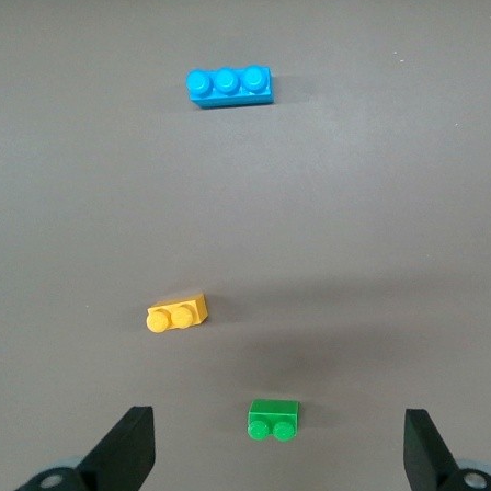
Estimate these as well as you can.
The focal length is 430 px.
Determine whether the yellow block is narrower than 4.8 cm. -> yes
How much jaw opening does the blue brick located at <225, 88> require? -> 4.4 cm
how far away is the green brick located at <272, 417> from the camera in this shot -> 54.2 cm
Would you mind estimating how wide the green brick located at <272, 417> is? -> 6.3 cm
